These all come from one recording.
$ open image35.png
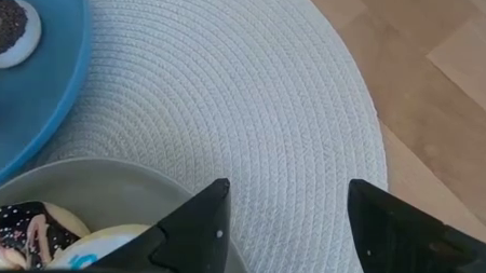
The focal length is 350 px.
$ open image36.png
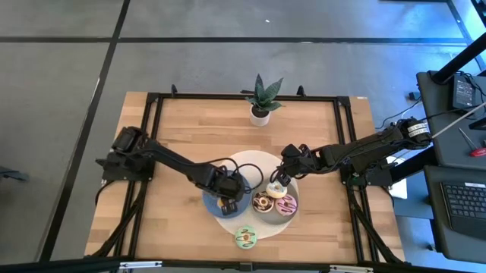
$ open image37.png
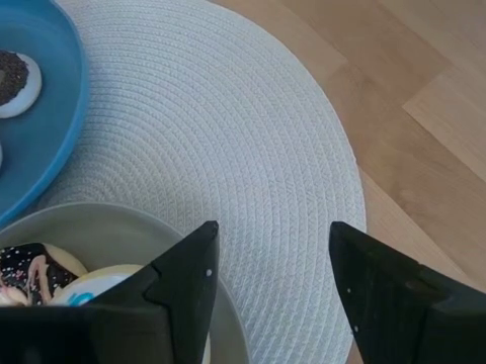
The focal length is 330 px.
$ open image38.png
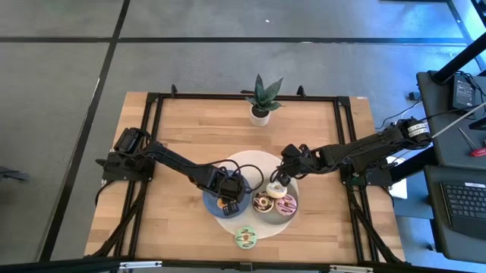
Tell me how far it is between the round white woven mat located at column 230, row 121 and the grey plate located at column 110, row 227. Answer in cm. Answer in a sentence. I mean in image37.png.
The real-world distance between the round white woven mat located at column 230, row 121 and the grey plate located at column 110, row 227 is approximately 10.3 centimetres.
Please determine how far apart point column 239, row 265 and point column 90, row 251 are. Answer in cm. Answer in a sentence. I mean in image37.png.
The Euclidean distance from point column 239, row 265 to point column 90, row 251 measures 9.2 centimetres.
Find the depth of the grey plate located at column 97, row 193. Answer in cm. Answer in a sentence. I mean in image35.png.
The grey plate located at column 97, row 193 lies at roughly 20.6 centimetres from the camera.
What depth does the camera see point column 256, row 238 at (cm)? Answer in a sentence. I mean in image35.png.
From where the picture was taken, point column 256, row 238 is about 18.9 centimetres away.
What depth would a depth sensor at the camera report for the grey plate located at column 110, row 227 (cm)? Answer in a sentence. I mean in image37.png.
The z-distance from the camera to the grey plate located at column 110, row 227 is 20.2 centimetres.
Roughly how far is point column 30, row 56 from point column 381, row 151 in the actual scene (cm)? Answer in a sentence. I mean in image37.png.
Measured in 3D, the distance from point column 30, row 56 to point column 381, row 151 is 26.4 centimetres.
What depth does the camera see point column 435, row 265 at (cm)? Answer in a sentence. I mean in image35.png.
Seen from the camera, point column 435, row 265 lies at a depth of 6.2 centimetres.
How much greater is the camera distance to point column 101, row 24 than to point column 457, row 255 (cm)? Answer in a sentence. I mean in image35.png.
The difference in camera distance, point column 101, row 24 minus point column 457, row 255, is 19.3 centimetres.
